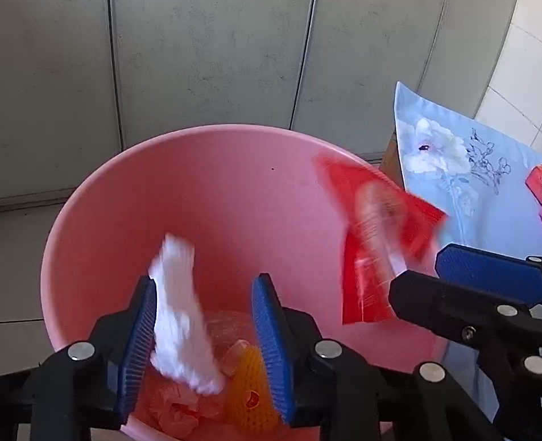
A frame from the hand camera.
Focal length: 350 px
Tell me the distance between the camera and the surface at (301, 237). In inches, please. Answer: 11.9 inches.
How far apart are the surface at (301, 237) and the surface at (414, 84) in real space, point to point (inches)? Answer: 31.4 inches.
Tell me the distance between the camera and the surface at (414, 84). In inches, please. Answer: 34.8 inches.
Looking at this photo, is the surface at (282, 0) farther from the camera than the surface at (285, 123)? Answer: No.
